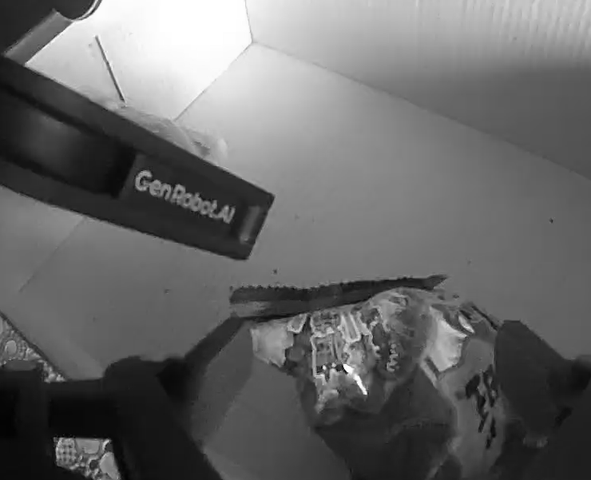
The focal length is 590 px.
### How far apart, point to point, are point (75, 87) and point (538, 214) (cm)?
22.0 cm

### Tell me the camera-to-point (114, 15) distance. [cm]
24.6 cm

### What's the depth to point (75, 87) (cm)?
24.8 cm

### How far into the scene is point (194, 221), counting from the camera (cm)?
13.0 cm

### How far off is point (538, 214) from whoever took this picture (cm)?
26.0 cm

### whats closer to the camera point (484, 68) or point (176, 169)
Point (176, 169)

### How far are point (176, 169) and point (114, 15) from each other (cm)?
16.3 cm

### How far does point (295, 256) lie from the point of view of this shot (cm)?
26.7 cm

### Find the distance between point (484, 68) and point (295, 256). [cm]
12.3 cm

